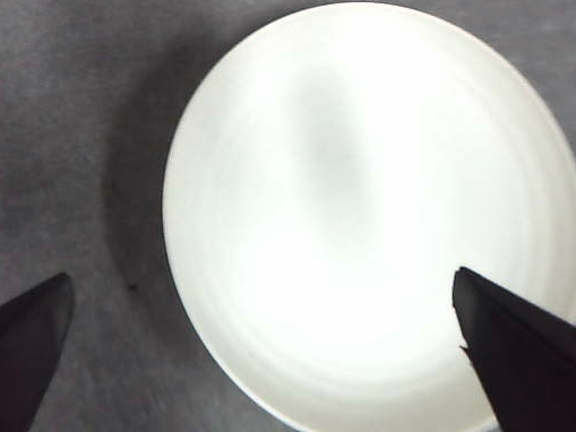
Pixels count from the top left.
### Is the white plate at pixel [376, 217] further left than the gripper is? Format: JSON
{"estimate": false}

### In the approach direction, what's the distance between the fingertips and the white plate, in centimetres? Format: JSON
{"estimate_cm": 12.9}

